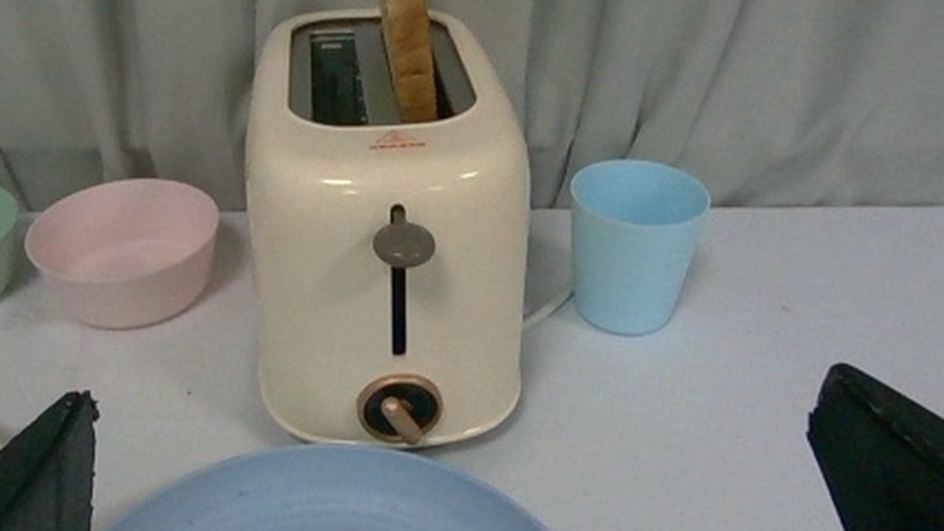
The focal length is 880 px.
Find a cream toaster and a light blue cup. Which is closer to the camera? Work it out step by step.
Cream toaster: pixel (387, 223), depth ≈ 35.9 cm
Light blue cup: pixel (618, 234), depth ≈ 47.1 cm
Compare the depths: 35.9 < 47.1
Answer: cream toaster
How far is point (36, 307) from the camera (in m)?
0.55
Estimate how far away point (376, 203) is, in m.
0.36
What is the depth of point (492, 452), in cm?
43.5
